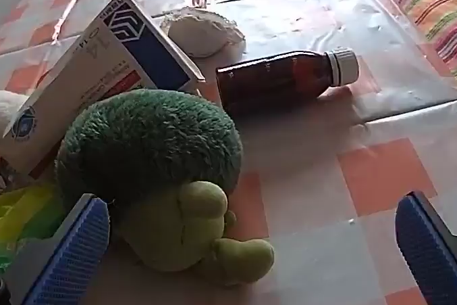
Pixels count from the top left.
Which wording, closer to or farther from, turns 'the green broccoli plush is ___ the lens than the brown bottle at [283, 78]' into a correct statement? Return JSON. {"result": "closer to"}
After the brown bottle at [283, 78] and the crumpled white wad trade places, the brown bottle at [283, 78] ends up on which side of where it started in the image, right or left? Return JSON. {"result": "left"}
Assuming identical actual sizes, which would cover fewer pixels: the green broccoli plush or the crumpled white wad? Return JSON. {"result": "the crumpled white wad"}
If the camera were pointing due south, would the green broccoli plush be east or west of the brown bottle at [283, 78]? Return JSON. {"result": "east"}
